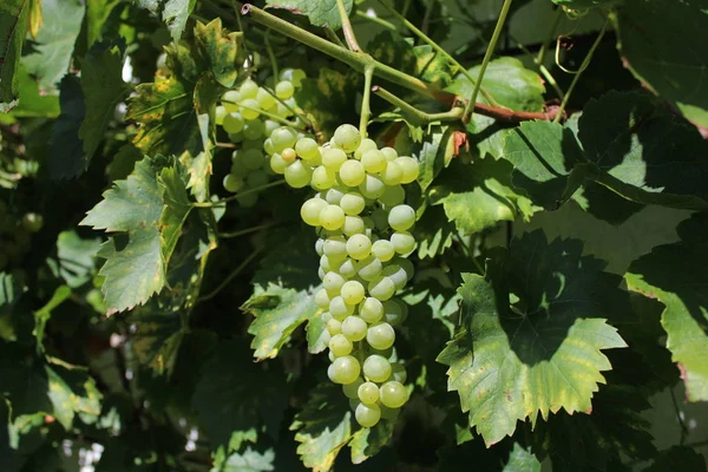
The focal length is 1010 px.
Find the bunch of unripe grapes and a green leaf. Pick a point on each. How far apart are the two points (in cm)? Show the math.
Bunch of unripe grapes: pixel (356, 257), depth ≈ 55.2 cm
Green leaf: pixel (529, 335), depth ≈ 56.6 cm
Difference in the image plane ≈ 10.7 cm
Depth difference = 56.6 − 55.2 = 1.4 cm
Straight-line distance = √(difference in the image plane² + depth difference²) = √(10.7² + 1.4²) = 10.8 cm
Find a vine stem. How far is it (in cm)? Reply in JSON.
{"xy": [579, 73], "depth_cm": 61.2}
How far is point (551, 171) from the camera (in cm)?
57.3
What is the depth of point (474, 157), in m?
0.62
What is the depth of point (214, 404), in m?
0.72
